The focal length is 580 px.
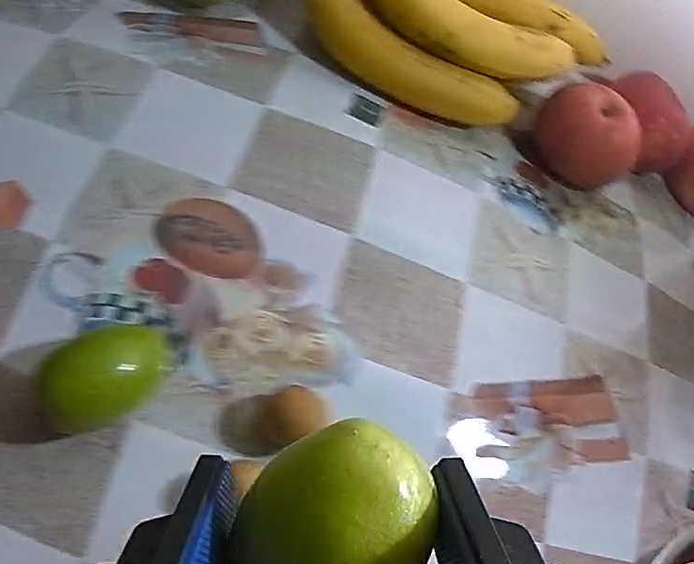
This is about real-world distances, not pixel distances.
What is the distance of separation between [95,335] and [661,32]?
0.466 metres

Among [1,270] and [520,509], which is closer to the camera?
[1,270]

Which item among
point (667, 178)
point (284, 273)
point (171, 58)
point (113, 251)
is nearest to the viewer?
point (113, 251)

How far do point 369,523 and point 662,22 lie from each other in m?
0.470

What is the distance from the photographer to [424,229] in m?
0.310

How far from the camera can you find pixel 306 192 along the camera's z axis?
296 millimetres

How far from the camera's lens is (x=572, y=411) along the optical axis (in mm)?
290

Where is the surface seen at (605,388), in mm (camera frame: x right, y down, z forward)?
(148, 59, 304)

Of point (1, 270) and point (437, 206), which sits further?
point (437, 206)

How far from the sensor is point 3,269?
0.227 m

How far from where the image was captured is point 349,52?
0.334 metres

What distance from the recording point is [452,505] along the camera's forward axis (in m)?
0.094

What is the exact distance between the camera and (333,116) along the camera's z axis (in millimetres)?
326

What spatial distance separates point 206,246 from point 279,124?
0.290ft

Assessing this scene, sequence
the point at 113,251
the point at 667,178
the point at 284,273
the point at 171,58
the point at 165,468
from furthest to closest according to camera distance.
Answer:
the point at 667,178, the point at 171,58, the point at 284,273, the point at 113,251, the point at 165,468

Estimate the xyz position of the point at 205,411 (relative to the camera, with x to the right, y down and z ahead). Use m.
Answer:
(-0.059, 0.053, 0.231)

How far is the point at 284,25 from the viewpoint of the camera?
1.181ft

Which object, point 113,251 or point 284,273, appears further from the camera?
point 284,273

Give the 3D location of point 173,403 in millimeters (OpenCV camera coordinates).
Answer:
(-71, 50, 228)

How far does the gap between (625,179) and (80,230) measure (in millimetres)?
379

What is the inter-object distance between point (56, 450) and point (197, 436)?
59 mm

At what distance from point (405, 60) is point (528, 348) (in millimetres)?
182

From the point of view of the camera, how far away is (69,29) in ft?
0.978
